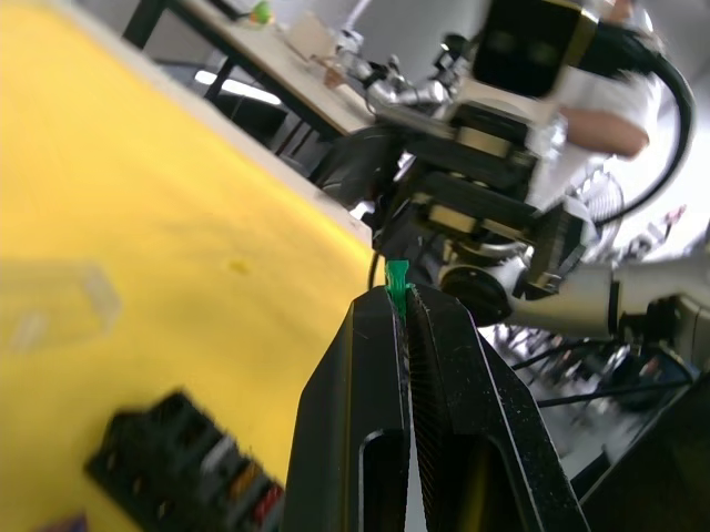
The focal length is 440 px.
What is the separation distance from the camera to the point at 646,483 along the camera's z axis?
0.268 metres

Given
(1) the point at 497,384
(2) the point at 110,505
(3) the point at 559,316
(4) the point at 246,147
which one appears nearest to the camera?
(1) the point at 497,384

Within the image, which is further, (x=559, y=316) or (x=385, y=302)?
(x=559, y=316)

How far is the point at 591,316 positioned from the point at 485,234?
8.02 inches

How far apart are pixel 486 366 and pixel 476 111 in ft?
0.520

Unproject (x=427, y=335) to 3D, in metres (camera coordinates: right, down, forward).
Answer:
(0.012, 0.012, 0.074)

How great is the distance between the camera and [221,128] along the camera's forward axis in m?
0.590

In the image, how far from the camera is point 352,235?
58.6 centimetres

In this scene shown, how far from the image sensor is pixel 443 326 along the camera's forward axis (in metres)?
0.074

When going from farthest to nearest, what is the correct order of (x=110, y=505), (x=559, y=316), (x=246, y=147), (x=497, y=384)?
(x=246, y=147) > (x=559, y=316) > (x=110, y=505) > (x=497, y=384)

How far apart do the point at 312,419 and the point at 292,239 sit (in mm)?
402

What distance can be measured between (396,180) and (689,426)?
0.789ft

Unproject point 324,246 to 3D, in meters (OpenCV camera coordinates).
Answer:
(-0.036, -0.018, 0.500)

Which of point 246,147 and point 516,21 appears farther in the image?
point 246,147

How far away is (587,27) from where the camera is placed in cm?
17.4

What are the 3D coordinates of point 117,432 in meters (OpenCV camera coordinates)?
(-0.098, 0.070, 0.176)

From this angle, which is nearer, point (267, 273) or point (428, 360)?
point (428, 360)

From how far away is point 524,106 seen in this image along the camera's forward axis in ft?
0.648

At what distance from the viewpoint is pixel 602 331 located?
0.350 metres

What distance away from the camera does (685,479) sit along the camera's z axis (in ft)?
0.821

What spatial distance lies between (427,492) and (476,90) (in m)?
0.183

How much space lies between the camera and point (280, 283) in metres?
0.372
